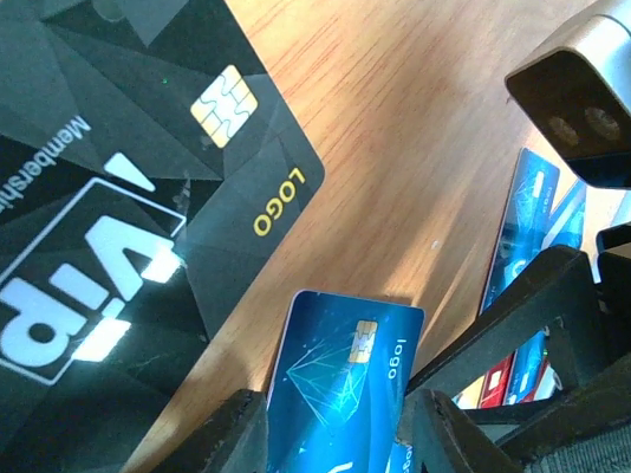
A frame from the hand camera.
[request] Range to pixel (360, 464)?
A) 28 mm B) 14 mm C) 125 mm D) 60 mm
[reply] C
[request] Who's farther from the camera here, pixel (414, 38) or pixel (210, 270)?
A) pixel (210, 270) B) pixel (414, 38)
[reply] B
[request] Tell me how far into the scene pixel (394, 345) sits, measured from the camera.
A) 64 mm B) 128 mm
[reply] B
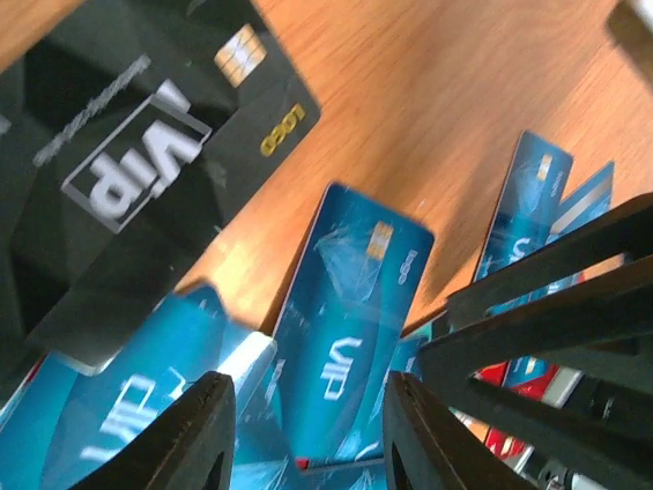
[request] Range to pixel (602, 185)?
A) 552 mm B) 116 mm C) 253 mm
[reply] C
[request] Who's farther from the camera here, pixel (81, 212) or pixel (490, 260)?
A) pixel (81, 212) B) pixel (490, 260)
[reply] B
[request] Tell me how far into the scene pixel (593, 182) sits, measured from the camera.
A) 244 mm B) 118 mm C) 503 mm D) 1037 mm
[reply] A
